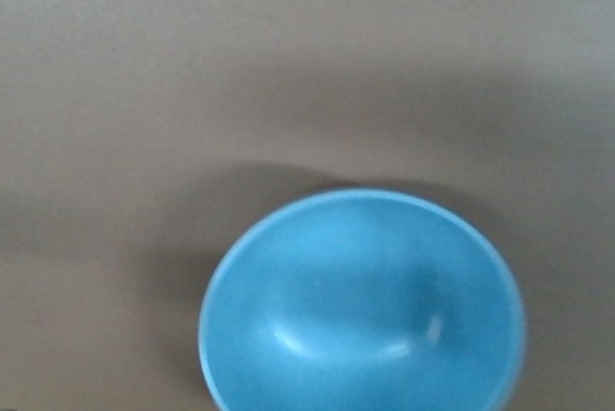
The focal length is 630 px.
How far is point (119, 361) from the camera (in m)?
0.33
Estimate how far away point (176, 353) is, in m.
0.32
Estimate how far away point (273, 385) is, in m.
0.30
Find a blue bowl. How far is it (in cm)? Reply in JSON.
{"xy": [361, 309], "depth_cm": 31.0}
